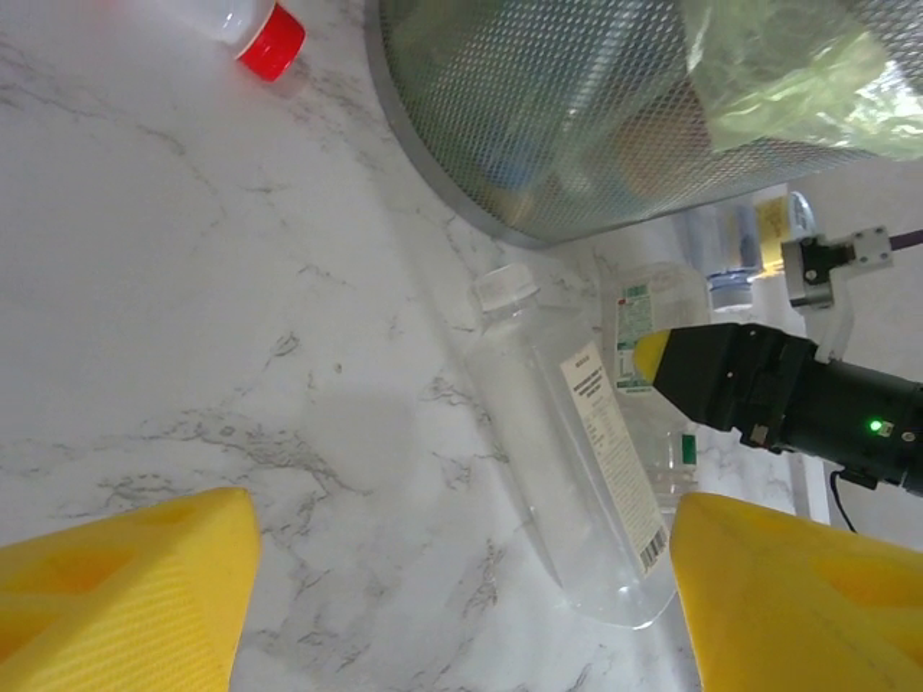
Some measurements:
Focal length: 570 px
Sighting down the gripper, is the white label located at (584,374) within 50 millimeters of that line?

No.

Lateral offset, tool tip to the long bottle located at (537,368)? No need to be exact.

Right: 35 millimeters.

What advance is still needed to bring the fingertips level with the white label located at (584,374)? No need to be exact.

176 millimeters.

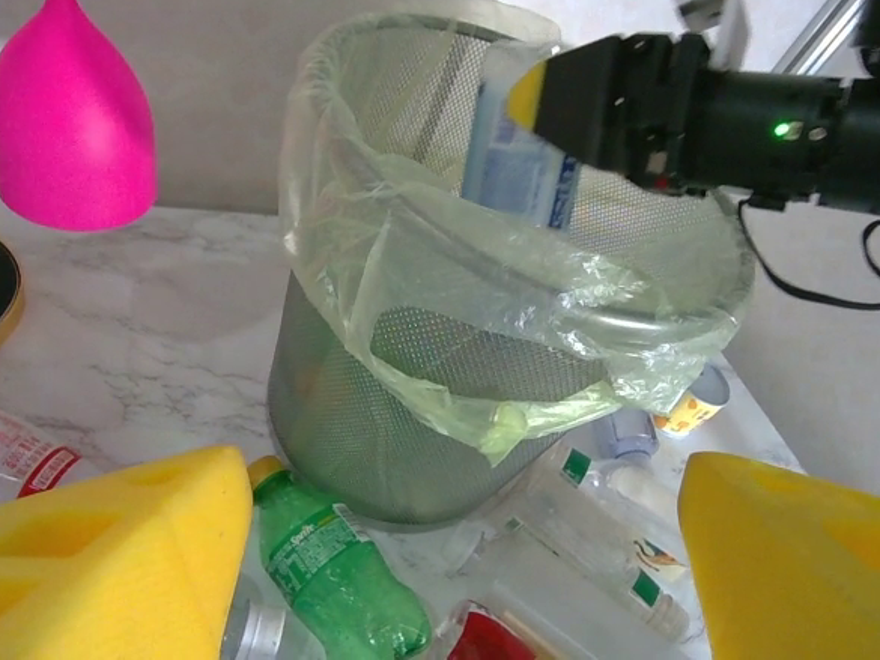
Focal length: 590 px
Lateral offset, tool tip to the green bottle? No need to be exact.

Left: 83 millimeters.

What advance is still needed to bring the fingertips level with the green bottle? No need to be exact.

154 millimeters.

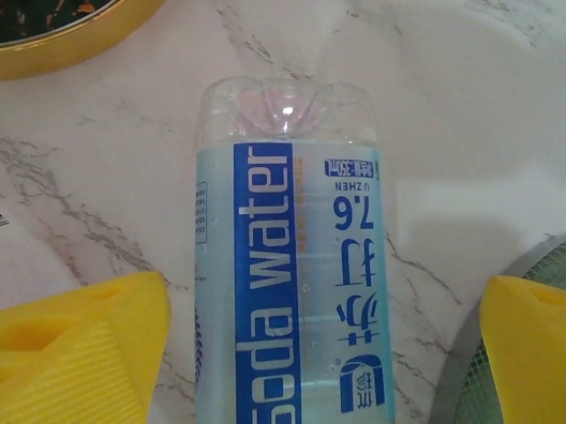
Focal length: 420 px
Lateral offset, tool tip to the blue-labelled bottle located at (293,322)? No need to be exact.

Left: 8 millimeters.

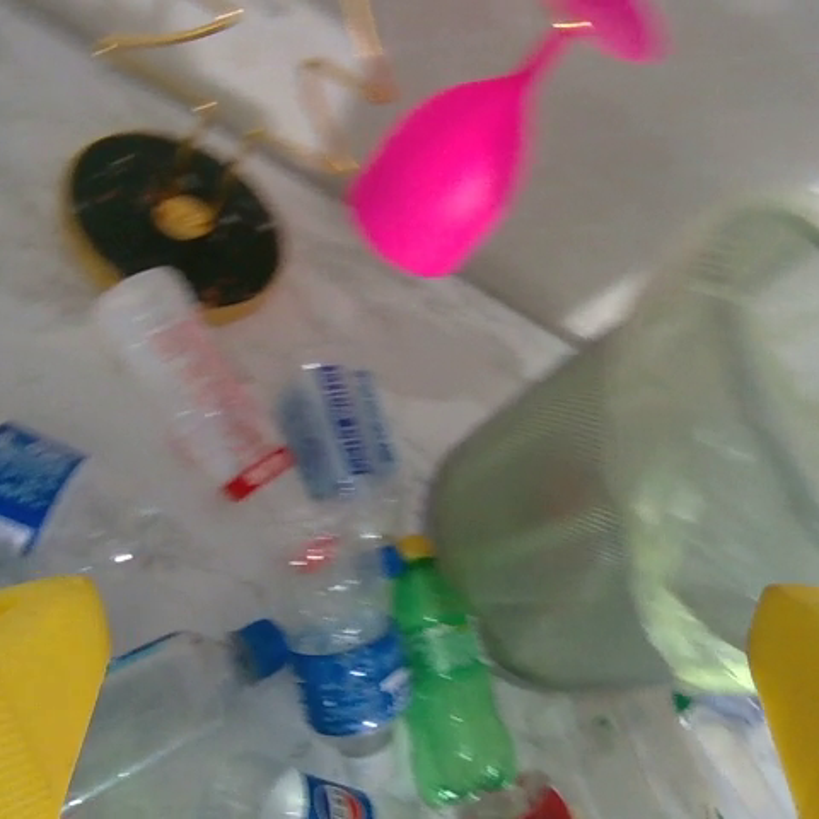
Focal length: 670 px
Lateral offset, tool tip to the blue cap located at (261,649)? No need to be exact.

Left: 89 millimeters.

